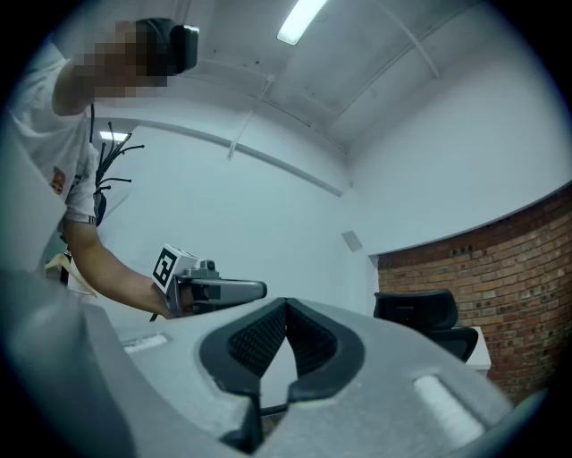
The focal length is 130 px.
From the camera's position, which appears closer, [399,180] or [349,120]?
[399,180]

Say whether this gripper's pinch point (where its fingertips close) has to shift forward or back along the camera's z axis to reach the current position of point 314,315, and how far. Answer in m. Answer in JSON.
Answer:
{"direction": "back", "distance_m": 0.033}

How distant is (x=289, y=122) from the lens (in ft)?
5.232

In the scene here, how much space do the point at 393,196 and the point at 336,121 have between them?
142.2cm

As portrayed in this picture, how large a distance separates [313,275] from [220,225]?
2.819 feet

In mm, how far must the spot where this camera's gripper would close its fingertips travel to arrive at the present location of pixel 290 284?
991

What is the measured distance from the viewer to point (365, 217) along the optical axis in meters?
1.423

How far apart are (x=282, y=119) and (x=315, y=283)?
2.039 meters

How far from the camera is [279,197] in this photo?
3.988 ft

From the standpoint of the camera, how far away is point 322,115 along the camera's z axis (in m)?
1.724

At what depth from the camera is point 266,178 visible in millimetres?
1219

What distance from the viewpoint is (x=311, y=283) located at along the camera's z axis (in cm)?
110.2

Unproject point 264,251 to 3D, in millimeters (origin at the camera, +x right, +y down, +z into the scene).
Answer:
(-171, 178, 1004)

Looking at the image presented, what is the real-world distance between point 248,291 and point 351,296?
1461 mm

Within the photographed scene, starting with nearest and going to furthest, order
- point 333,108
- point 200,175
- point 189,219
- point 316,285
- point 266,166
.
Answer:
1. point 189,219
2. point 200,175
3. point 316,285
4. point 266,166
5. point 333,108

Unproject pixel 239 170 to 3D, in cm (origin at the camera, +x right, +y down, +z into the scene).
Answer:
(-41.8, -51.7, 111.7)

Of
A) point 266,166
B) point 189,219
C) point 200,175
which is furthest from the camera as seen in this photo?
point 266,166

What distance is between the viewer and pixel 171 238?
0.737m

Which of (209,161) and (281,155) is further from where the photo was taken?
(281,155)

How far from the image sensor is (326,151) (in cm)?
175.5

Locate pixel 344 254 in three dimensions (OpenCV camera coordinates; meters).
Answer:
(0.623, 0.283, 1.379)

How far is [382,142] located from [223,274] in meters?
2.292

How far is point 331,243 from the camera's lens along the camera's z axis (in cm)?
133.3

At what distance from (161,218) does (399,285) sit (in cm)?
205.9

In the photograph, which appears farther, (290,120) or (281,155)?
(290,120)

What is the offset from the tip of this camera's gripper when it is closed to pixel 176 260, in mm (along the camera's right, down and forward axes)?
(-159, -4, 61)

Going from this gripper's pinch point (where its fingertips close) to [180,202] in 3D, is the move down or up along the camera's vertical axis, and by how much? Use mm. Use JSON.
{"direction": "up", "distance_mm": 239}
